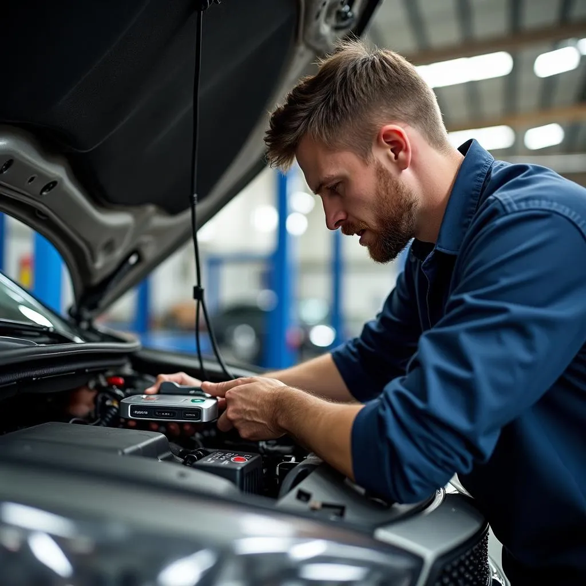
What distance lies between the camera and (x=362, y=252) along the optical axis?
15.0m

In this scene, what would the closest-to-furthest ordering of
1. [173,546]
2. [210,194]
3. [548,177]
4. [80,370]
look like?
1. [173,546]
2. [548,177]
3. [80,370]
4. [210,194]

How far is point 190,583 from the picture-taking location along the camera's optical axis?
0.56m

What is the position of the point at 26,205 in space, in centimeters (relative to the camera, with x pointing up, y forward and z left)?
(20, 129, 62)

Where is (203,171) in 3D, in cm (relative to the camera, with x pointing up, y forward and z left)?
(33, 154, 25)

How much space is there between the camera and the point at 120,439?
82 cm

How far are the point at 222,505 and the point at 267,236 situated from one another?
1328 cm

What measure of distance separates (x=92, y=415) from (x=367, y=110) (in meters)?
0.86

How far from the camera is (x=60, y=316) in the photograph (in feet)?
4.67

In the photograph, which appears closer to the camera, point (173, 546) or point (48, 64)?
point (173, 546)

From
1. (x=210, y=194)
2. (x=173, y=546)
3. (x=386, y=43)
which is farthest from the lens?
(x=386, y=43)

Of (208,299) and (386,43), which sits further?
(208,299)

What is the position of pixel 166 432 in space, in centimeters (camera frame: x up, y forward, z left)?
(-29, 116, 26)

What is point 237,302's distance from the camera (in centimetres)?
1130

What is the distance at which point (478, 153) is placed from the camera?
979 millimetres

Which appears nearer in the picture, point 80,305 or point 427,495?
point 427,495

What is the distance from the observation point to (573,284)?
0.73 meters

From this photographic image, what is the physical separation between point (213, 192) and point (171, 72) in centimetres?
53

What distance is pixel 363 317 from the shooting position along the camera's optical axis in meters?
14.1

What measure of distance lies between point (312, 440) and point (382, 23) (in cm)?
556

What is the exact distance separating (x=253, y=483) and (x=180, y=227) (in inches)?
41.7

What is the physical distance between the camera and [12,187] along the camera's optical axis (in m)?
1.19

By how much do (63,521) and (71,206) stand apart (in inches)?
36.7
